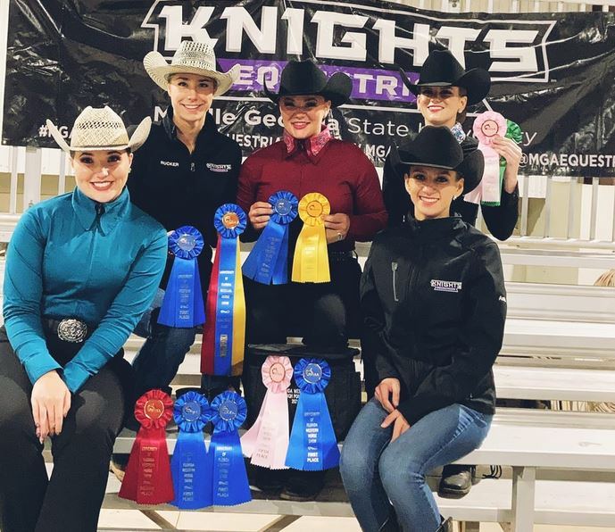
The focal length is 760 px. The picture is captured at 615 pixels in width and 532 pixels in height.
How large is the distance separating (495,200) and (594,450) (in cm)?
77

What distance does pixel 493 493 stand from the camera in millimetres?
2262

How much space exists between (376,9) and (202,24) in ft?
2.43

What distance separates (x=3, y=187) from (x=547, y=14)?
3518 millimetres

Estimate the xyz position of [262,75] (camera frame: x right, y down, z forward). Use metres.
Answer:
(-0.19, -0.81, 3.22)

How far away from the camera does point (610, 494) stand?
2.40m

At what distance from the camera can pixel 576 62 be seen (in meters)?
3.31

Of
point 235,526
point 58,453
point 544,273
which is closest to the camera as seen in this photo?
point 58,453

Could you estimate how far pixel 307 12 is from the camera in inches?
127

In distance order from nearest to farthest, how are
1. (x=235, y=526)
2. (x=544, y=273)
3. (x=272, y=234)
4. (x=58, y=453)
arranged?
(x=58, y=453) → (x=272, y=234) → (x=235, y=526) → (x=544, y=273)

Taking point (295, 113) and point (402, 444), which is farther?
point (295, 113)

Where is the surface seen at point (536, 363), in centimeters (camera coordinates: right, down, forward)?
(97, 42, 324)

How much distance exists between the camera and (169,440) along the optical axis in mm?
2092

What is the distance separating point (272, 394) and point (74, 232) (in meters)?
0.68

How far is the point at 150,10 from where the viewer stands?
10.4 ft

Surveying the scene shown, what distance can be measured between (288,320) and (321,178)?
0.43 m

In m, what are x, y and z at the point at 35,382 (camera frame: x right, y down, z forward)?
(-0.65, 0.28, 1.82)

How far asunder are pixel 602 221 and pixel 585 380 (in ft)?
8.85

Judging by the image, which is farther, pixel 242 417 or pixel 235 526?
pixel 235 526

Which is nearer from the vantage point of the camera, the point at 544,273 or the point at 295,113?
the point at 295,113

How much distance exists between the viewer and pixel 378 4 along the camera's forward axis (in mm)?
3250

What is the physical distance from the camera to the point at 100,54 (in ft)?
10.4

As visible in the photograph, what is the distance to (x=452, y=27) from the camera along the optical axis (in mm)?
3281
